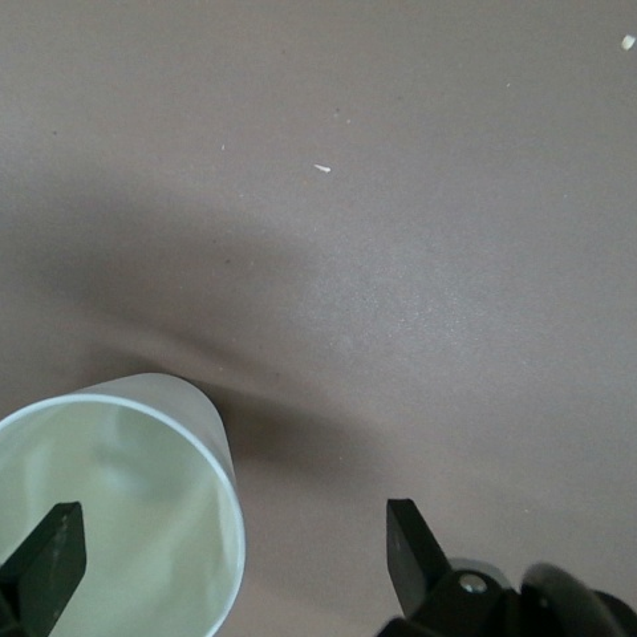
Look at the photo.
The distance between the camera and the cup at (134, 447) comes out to 8 inches.
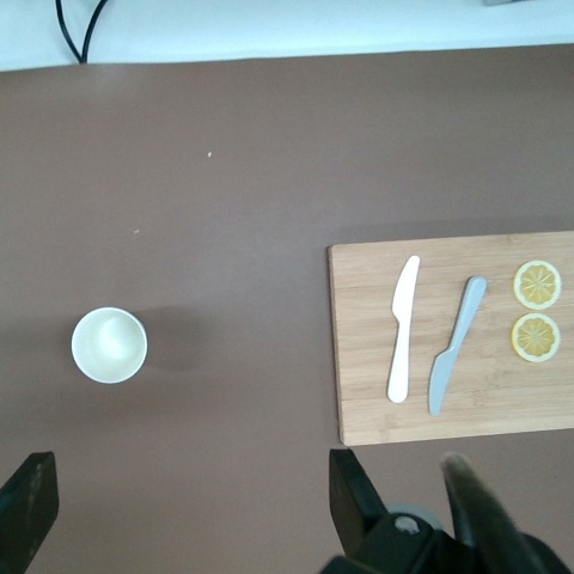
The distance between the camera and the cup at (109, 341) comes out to 21 inches.
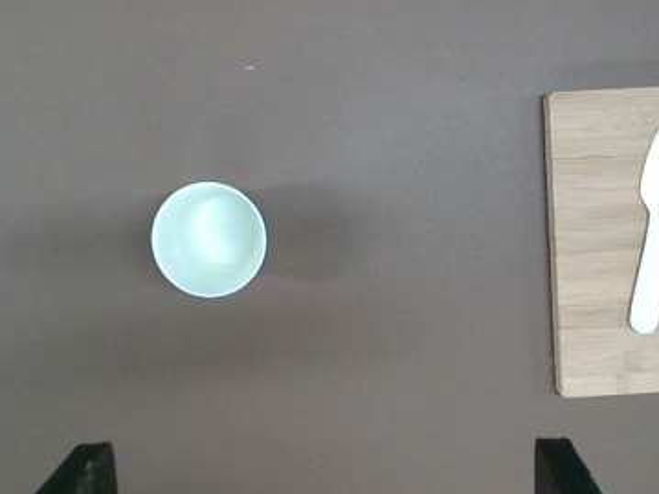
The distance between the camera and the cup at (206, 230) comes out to 22 inches.
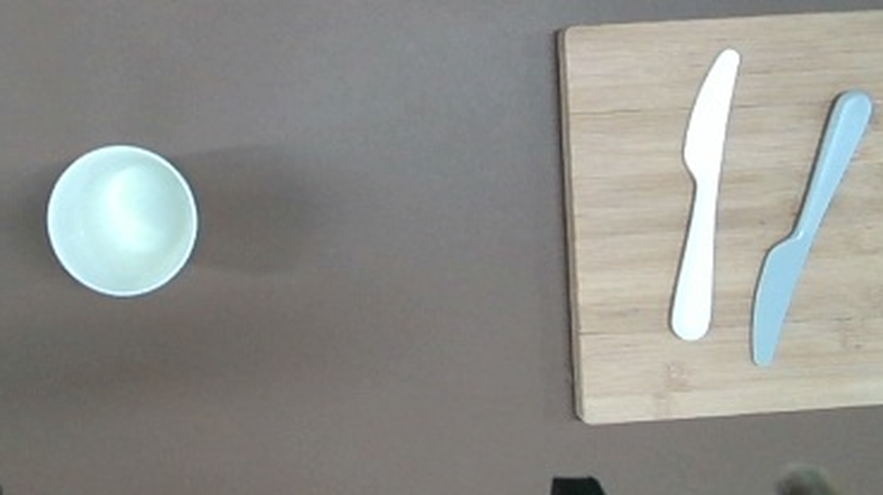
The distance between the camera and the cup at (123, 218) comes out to 22 inches.
